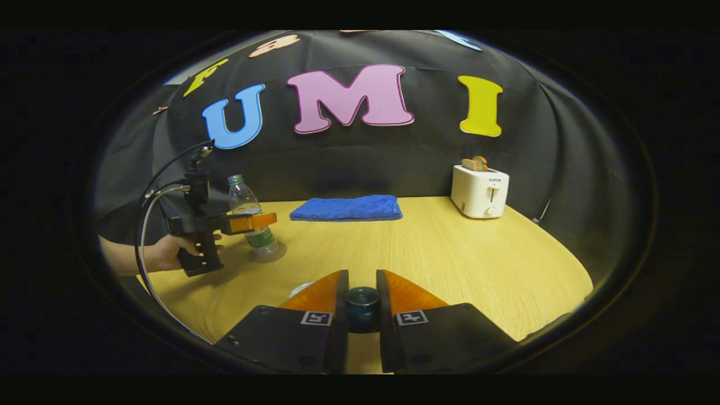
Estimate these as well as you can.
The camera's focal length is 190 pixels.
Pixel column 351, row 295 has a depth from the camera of 10 cm.
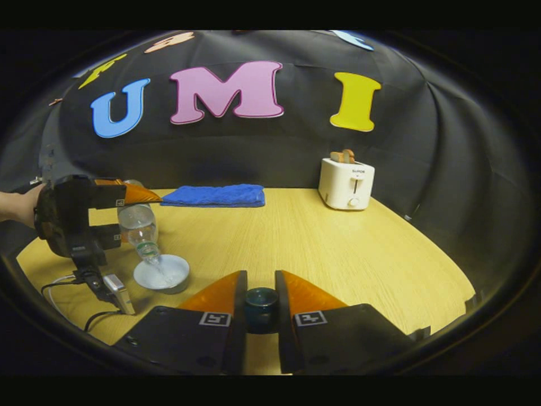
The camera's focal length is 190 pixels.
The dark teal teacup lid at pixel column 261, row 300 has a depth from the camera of 10 cm.
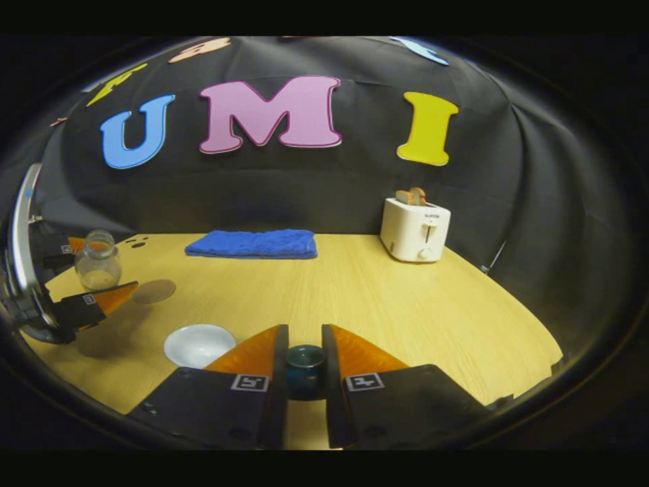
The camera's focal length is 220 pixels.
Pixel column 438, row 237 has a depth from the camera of 47 cm.
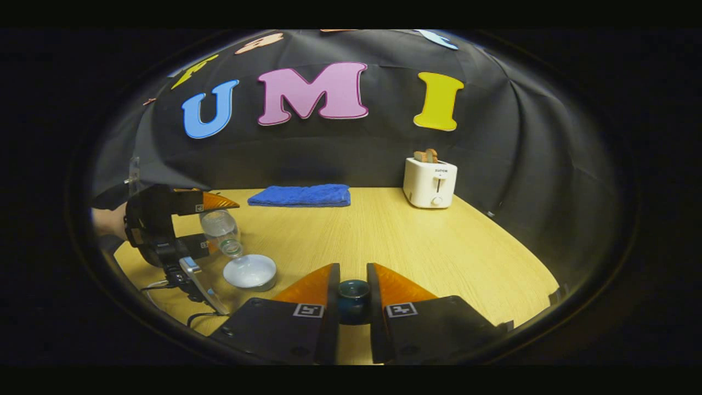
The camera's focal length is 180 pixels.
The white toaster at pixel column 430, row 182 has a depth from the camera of 45 cm.
